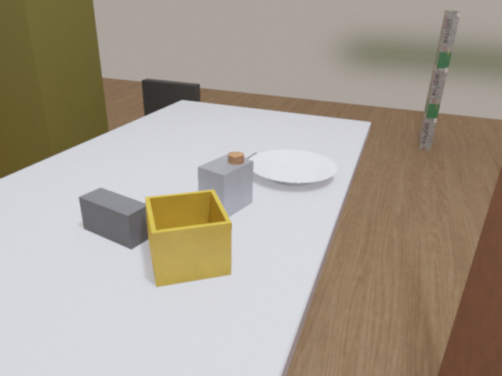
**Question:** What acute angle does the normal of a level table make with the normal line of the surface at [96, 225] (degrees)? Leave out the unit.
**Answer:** 90

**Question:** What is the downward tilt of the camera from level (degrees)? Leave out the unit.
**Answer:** 25

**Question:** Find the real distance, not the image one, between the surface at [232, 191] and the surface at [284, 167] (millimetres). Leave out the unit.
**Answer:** 216

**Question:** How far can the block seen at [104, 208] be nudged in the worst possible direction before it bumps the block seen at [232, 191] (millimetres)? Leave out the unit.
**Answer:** 98

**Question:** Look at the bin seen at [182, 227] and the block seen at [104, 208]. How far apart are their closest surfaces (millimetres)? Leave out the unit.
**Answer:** 11

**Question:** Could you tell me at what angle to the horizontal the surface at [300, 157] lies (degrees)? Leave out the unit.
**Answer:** 29

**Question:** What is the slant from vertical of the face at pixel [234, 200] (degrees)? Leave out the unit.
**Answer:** 0

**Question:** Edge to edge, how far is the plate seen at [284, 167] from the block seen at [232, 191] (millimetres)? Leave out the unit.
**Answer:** 58

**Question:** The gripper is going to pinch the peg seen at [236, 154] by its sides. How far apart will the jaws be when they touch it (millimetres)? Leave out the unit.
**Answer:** 25

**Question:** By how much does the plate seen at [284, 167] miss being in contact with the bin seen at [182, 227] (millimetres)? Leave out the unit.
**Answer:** 176

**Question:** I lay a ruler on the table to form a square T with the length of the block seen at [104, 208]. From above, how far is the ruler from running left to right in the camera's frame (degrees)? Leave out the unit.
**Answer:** 59

